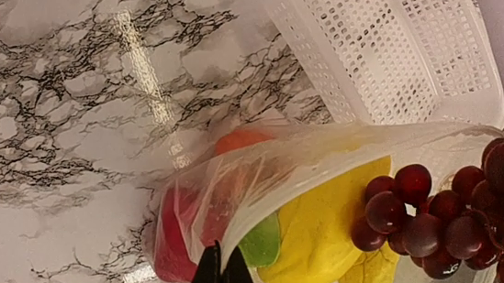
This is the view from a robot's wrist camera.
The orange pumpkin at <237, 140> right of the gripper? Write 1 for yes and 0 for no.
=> 1
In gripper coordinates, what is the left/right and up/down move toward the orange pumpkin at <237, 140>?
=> Move 0.014 metres right and 0.064 metres down.
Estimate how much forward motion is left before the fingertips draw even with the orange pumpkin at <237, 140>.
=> 0.175 metres along the approach axis.
